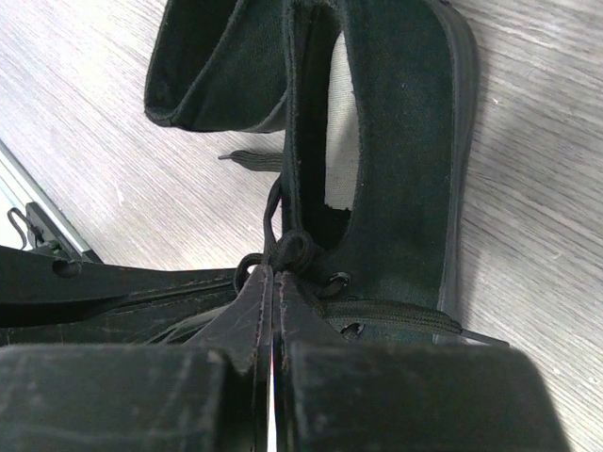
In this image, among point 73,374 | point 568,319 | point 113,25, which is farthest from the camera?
point 113,25

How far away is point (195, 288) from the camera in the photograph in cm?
16.3

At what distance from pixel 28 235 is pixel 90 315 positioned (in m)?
0.478

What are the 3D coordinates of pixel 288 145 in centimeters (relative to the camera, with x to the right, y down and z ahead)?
(-0.5, -3.1, 15.5)

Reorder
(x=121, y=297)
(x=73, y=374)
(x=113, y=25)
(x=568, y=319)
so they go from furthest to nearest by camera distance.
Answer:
(x=113, y=25) > (x=568, y=319) > (x=121, y=297) > (x=73, y=374)

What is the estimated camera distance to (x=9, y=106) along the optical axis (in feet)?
1.584

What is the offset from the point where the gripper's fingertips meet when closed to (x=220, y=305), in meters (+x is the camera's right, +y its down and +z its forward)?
(-0.024, 0.016, 0.018)

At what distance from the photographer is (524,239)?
171mm

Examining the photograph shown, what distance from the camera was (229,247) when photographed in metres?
0.290

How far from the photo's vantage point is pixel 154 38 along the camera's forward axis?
0.281m

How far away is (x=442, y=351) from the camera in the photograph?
0.114 feet

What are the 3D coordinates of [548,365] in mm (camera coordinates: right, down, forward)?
(106, 60, 178)

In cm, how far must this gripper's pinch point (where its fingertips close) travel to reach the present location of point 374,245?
4.0

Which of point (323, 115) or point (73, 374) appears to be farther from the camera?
point (323, 115)

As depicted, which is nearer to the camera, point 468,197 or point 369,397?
point 369,397

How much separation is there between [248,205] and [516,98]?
164 millimetres

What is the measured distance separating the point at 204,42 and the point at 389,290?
0.136 metres

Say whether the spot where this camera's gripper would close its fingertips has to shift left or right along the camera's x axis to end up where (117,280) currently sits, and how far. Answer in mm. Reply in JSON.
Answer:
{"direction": "left", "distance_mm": 57}

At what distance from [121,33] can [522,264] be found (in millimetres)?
311

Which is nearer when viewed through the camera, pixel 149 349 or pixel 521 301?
pixel 149 349

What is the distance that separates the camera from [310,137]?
0.163 m

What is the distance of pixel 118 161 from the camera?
355mm

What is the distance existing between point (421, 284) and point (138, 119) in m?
0.258

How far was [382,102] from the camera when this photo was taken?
0.444 feet

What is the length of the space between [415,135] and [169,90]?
0.381 feet

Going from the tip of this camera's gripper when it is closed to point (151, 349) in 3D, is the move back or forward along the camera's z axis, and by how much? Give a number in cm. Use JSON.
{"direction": "back", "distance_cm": 11.6}

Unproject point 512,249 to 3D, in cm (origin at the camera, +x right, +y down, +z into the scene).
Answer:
(8.9, 1.0, 17.5)
